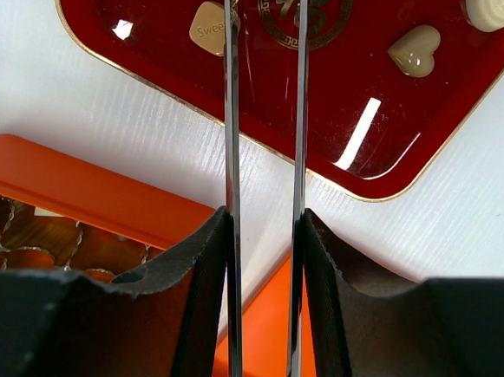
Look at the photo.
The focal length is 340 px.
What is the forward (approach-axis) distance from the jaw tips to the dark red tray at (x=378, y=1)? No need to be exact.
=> Around 122 mm.
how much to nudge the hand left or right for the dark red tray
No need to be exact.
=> Right 65 mm.
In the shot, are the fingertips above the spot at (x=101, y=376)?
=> Yes.
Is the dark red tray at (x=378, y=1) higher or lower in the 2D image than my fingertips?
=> Higher.
